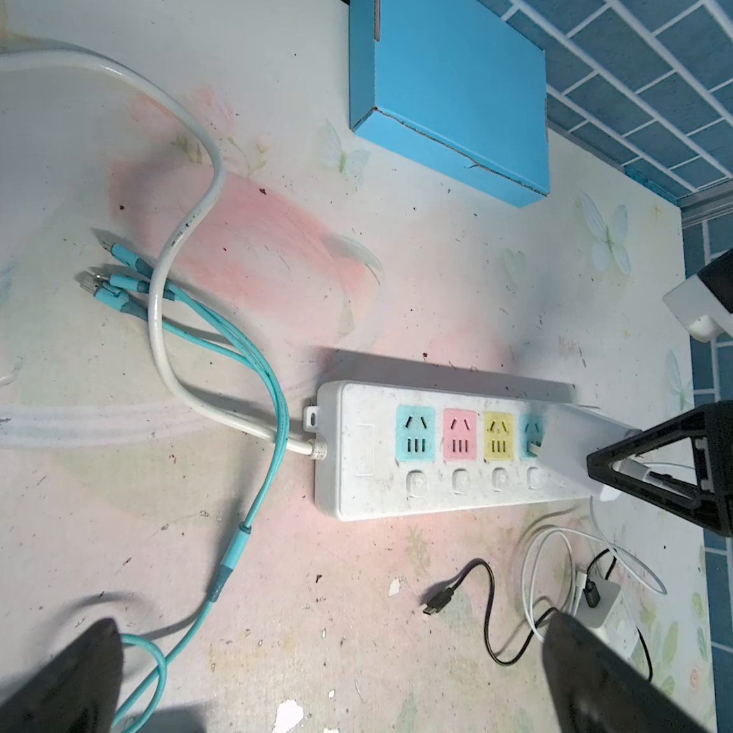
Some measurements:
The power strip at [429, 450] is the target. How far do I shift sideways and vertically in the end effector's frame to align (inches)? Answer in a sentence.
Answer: The in-plane displacement from the gripper axis to the power strip at [429, 450] amounts to 2.5 in right and 3.1 in down.
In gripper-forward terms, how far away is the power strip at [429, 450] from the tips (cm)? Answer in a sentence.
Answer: Moving straight along its axis, the tool tip reaches the level of the power strip at [429, 450] after 16.9 cm.
